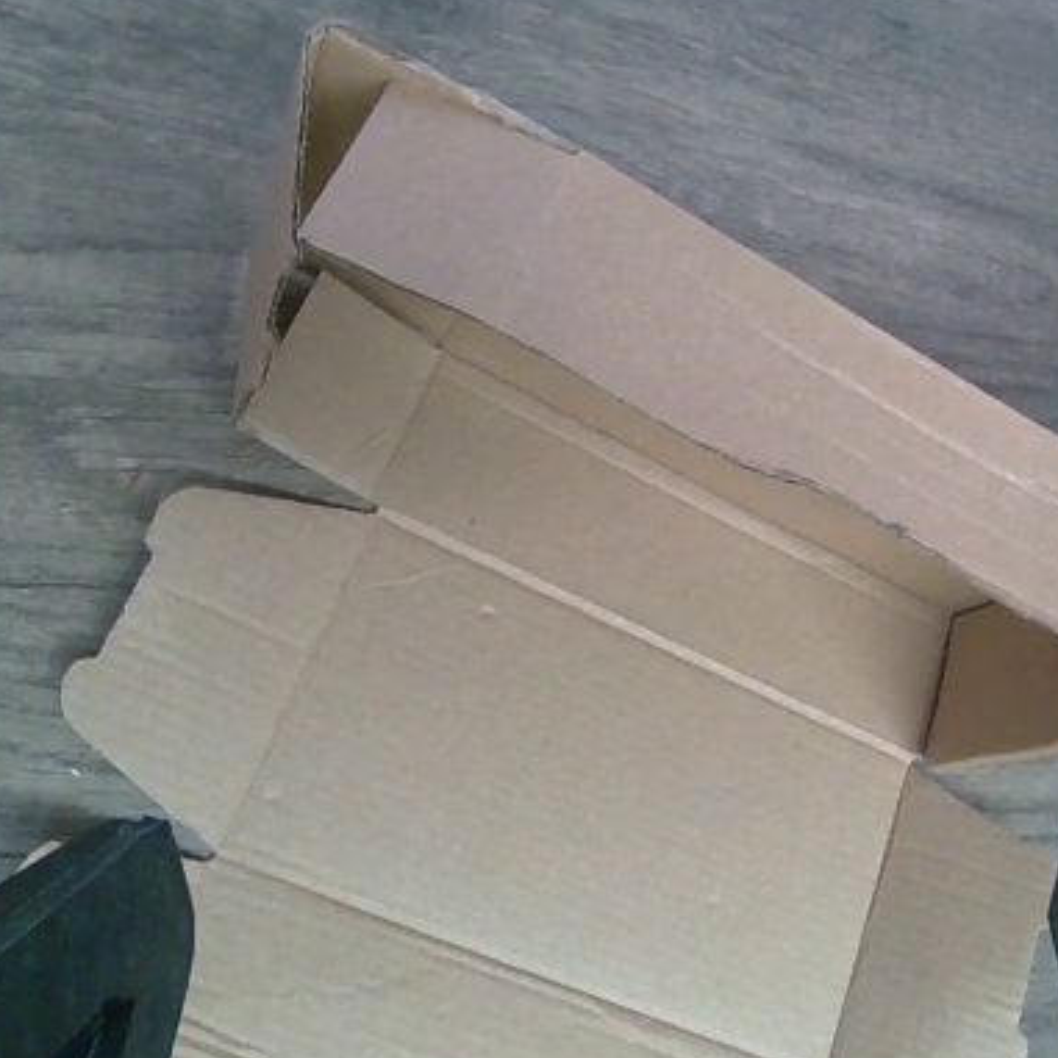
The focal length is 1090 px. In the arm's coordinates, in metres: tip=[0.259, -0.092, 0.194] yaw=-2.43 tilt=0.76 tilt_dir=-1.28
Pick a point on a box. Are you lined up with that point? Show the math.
Box: at (545, 748)
Spot straight below the gripper: (352, 804)
Gap right in the image ≈ 0.049 m
Gap up in the image ≈ 0.013 m
Image right, in the arm's axes = (cos(yaw), sin(yaw)) = (cos(-2.43), sin(-2.43)) = (-0.757, -0.653)
Image up, in the arm's axes = (-sin(yaw), cos(yaw)) = (0.653, -0.757)
Move = gap right × image right + gap up × image up = 0.049 × (-0.757, -0.653) + 0.013 × (0.653, -0.757) = (-0.029, -0.042) m
Target = tip + move = (0.259, -0.092) + (-0.029, -0.042) = (0.230, -0.134) m
Distance to move = √((-0.029)² + (-0.042)²) = 0.051 m
Lined up (within 0.02 m)? 0.051 ≥ 0.02, so no
